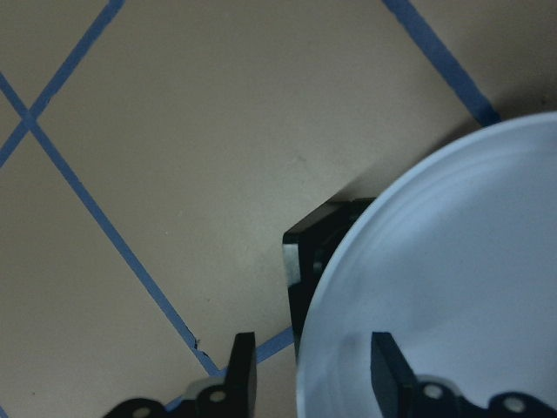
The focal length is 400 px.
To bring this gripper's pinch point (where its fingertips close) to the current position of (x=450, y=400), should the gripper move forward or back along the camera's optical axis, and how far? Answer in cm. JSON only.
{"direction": "back", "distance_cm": 5.3}

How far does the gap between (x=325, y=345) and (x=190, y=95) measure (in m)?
0.171

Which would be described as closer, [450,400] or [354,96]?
[450,400]

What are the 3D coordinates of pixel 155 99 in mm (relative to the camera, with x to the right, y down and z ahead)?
(-83, -71, 262)

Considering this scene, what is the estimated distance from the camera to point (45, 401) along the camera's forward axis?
0.363m

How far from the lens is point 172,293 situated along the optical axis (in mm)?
289

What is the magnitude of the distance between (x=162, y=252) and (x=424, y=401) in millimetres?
217

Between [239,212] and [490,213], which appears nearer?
[490,213]

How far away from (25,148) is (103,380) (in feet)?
0.644

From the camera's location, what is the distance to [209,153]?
257 mm

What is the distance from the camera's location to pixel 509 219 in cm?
17.9

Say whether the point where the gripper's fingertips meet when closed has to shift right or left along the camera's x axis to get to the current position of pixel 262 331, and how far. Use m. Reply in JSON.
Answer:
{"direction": "left", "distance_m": 0.025}

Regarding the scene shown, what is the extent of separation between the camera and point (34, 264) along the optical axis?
33.1 cm

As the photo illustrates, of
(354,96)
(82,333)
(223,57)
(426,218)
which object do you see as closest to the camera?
(426,218)

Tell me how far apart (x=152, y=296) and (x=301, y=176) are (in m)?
0.147

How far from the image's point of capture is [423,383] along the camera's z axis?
0.375 feet

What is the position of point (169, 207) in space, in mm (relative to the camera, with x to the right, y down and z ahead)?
(-77, 0, 275)

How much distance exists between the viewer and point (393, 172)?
22.1cm

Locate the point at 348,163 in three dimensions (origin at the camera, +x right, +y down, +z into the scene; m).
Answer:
(0.038, -0.026, 0.229)

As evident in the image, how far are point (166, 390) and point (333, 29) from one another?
0.920ft

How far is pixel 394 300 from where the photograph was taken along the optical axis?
0.601ft

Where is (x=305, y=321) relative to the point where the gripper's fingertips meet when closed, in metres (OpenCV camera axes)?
(-0.002, -0.012, 0.004)

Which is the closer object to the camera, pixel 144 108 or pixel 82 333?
pixel 144 108

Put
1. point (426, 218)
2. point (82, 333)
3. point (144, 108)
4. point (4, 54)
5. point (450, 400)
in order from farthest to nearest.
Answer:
1. point (82, 333)
2. point (4, 54)
3. point (144, 108)
4. point (426, 218)
5. point (450, 400)

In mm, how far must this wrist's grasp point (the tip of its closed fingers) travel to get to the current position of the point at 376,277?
44

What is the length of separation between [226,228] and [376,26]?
148mm

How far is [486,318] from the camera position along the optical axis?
19.4 centimetres
